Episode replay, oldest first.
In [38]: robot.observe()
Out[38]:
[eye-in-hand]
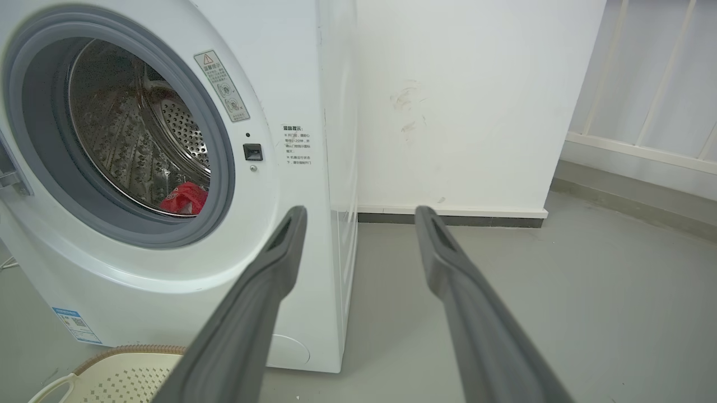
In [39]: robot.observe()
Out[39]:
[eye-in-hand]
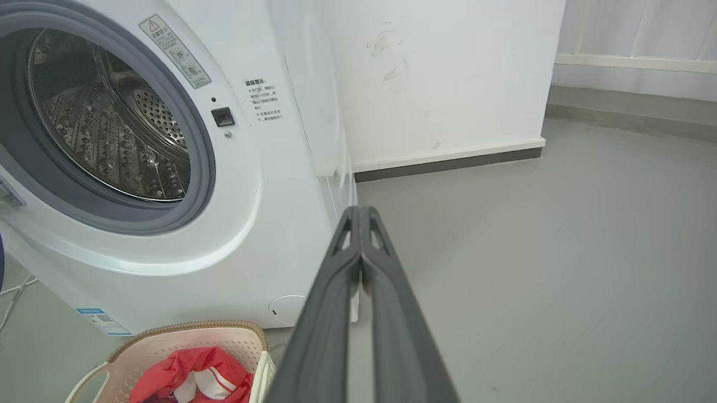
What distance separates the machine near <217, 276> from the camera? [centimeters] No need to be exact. 49
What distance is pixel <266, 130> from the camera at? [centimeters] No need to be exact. 33
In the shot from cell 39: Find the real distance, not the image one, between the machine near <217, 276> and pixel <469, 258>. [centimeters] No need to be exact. 57
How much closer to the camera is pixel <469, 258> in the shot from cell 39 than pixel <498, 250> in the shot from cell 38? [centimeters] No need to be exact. 22
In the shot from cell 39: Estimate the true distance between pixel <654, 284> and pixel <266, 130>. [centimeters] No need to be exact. 80
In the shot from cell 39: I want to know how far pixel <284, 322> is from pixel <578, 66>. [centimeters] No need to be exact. 165
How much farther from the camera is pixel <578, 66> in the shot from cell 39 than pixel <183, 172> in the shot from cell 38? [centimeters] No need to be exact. 52
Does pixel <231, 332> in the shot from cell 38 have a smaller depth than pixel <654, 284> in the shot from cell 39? Yes.
